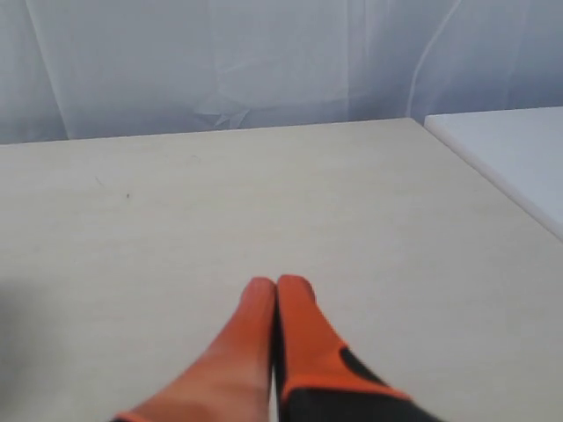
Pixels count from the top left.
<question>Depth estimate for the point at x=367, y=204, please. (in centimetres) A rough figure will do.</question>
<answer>50 cm</answer>
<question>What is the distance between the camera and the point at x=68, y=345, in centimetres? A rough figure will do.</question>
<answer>33 cm</answer>
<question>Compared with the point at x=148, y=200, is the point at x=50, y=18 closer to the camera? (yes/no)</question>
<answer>no</answer>
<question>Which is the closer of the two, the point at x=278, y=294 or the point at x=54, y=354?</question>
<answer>the point at x=278, y=294</answer>
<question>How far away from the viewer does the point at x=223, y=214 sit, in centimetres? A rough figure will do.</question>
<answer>48 cm</answer>
